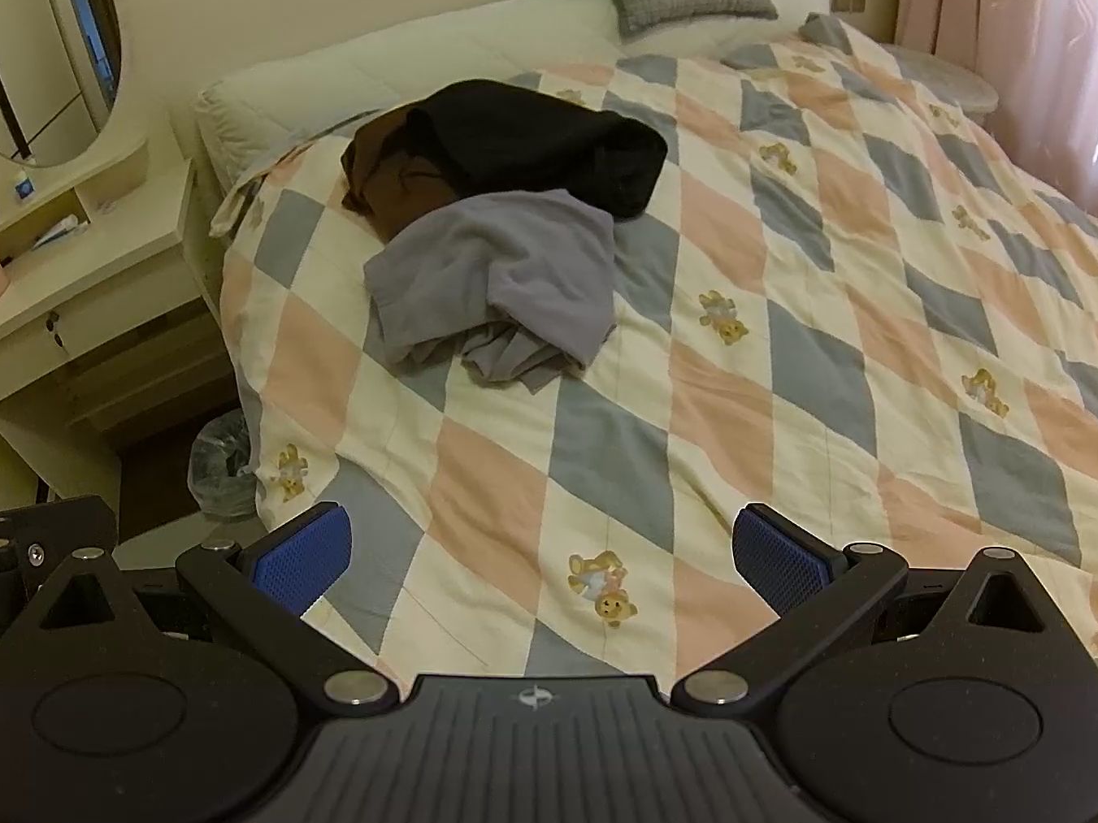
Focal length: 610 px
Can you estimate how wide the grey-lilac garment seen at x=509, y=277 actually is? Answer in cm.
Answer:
Approx. 27.3 cm.
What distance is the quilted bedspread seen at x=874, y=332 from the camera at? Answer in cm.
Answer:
Approx. 65.2 cm.
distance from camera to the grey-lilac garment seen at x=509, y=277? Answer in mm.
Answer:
Approx. 608 mm.
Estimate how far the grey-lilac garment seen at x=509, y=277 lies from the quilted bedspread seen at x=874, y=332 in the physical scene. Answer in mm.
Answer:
Approx. 439 mm.
